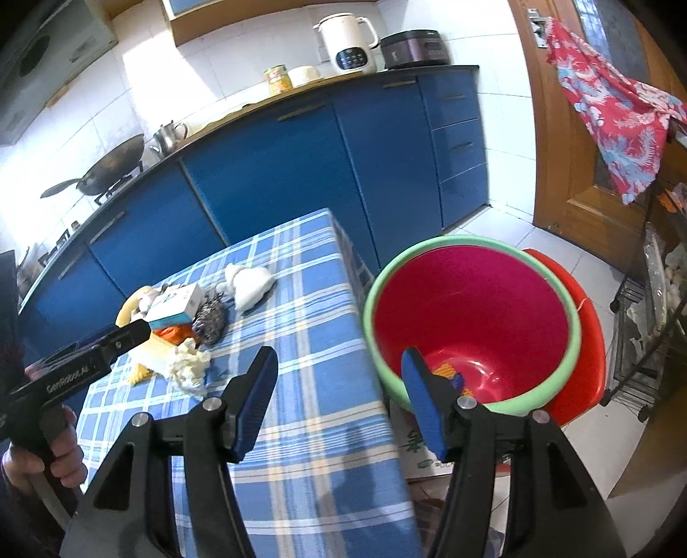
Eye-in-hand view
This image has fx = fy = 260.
Q1. What depth does the camera see the red bucket @ 472,309 at? (Unit: cm)
A1. 37.8 cm

Q2. Can you tell how far the blue plaid table @ 318,451 is from the camera? (Unit: cm)
A2. 17.4 cm

Q3. distance the blue plaid table @ 318,451 and the red bucket @ 472,309
(Unit: cm)
A3. 31.6 cm

Q4. Point 361,449 from point 334,185, distance? (Unit: cm)
A4. 77.9 cm

Q5. Need to know the nearer one: point 334,185 or point 138,181.
A5. point 138,181

